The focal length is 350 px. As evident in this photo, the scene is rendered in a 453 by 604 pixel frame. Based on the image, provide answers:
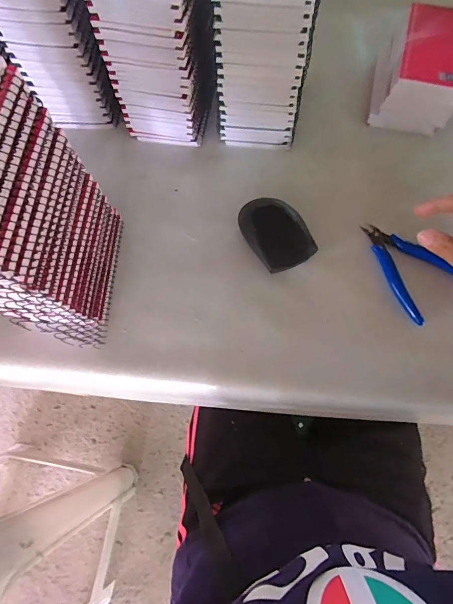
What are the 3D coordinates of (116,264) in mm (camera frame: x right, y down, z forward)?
(-126, -43, 407)

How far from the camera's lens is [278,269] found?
390 mm

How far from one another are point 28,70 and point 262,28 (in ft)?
0.884

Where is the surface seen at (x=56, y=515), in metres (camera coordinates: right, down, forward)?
(-0.344, 0.432, 0.719)

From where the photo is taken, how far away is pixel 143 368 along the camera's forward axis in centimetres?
37.4

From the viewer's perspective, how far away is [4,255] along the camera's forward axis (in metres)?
0.235

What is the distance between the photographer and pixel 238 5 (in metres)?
0.312

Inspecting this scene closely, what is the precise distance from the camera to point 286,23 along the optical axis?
1.049ft

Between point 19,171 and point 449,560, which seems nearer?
point 19,171

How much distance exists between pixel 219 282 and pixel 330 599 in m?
0.289

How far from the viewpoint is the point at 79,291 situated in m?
0.337

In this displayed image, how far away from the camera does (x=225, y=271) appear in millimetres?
404

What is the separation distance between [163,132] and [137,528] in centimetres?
104.7

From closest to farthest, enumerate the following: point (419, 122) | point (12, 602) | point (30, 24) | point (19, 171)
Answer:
point (19, 171) < point (30, 24) < point (419, 122) < point (12, 602)

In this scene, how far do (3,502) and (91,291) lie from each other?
1.047 m

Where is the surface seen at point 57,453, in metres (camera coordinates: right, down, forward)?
(-0.515, 0.459, 1.079)

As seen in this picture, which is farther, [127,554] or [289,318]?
[127,554]

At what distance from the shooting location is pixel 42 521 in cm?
67.4

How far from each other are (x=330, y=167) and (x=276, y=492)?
1.334ft

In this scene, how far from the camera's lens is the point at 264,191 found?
43.4 cm

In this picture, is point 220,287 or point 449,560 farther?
point 449,560

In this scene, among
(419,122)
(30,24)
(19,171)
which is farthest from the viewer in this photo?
(419,122)

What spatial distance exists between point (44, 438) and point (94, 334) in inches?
36.67
